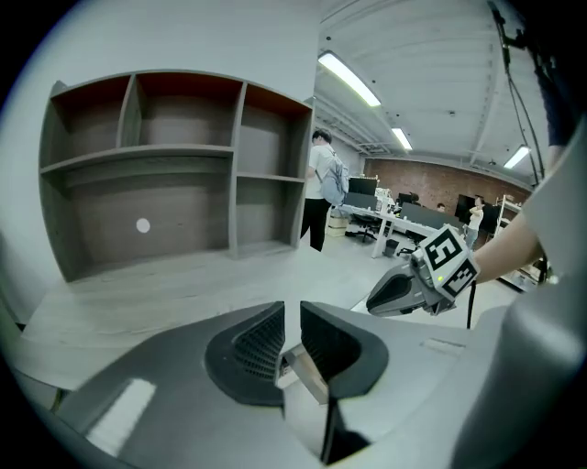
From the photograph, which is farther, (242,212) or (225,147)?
(242,212)

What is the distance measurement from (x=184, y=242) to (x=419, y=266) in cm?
63.9

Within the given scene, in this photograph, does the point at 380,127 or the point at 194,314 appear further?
the point at 380,127

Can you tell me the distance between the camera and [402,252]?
251.2 cm

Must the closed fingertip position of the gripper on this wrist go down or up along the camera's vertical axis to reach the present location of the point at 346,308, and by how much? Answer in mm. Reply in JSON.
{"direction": "down", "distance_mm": 114}

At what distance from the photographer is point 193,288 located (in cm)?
28.0

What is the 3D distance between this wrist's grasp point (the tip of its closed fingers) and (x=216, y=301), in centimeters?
24.5

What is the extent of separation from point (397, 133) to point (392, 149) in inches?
75.65

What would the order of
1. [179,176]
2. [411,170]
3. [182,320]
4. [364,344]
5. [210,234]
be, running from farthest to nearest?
[411,170] > [210,234] > [179,176] > [182,320] > [364,344]

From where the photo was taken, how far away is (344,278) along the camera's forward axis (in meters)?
0.393

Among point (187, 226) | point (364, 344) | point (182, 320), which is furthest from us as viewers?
point (187, 226)

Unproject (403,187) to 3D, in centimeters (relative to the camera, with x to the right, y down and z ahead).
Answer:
(380.9, -163.0, 390.6)

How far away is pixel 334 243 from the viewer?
278.8 cm

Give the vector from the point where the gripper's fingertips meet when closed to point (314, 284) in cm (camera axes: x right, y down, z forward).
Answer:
(4.9, 8.1, 24.5)

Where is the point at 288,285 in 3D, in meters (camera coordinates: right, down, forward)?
(-0.012, 0.132, 0.343)

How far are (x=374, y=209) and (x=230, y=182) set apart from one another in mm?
2379

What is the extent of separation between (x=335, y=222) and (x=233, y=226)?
2.847 m

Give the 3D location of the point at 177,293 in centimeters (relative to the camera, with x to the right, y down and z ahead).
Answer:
(-26.8, 13.8, 25.1)

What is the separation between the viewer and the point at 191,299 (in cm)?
24.7

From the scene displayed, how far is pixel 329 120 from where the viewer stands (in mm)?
2895

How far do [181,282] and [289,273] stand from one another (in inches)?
11.64

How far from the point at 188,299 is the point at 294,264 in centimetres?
31.2

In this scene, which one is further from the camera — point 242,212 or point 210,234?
point 242,212

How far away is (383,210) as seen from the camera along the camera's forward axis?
6.683 feet

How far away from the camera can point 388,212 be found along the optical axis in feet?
6.577

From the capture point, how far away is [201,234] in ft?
1.447

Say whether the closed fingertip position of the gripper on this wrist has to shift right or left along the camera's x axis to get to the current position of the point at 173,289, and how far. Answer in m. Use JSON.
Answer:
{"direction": "left", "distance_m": 0.295}
